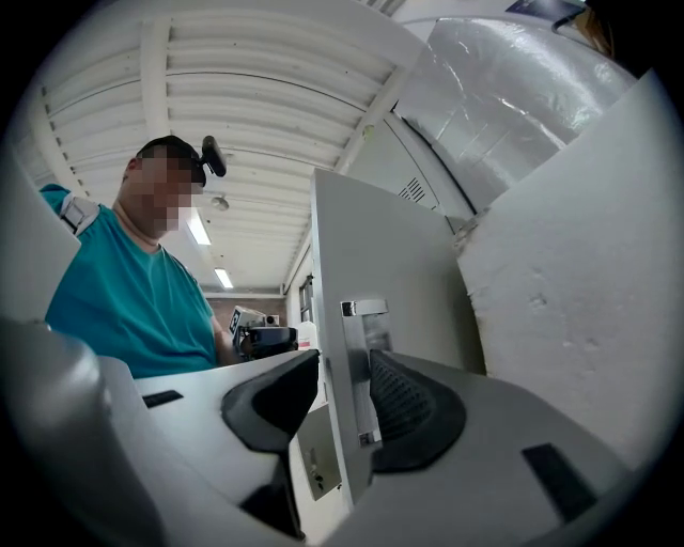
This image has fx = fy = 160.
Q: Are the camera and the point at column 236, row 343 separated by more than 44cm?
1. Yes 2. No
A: 2.
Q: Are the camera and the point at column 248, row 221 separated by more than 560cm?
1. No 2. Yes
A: 1.
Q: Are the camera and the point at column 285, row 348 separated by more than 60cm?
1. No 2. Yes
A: 1.
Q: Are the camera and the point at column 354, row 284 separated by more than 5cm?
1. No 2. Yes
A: 2.
